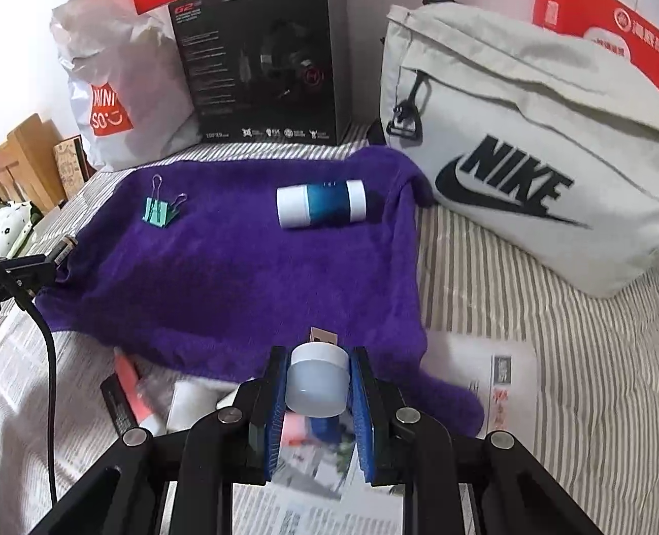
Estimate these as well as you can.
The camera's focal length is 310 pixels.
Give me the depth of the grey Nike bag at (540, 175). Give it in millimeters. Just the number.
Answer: 196
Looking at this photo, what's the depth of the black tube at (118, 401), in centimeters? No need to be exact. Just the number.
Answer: 17
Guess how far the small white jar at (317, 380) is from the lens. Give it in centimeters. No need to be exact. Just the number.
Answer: 10
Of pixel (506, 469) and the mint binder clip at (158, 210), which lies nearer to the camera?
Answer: pixel (506, 469)
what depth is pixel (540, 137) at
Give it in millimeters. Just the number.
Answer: 186
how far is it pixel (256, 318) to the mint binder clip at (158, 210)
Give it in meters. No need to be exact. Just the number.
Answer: 0.18
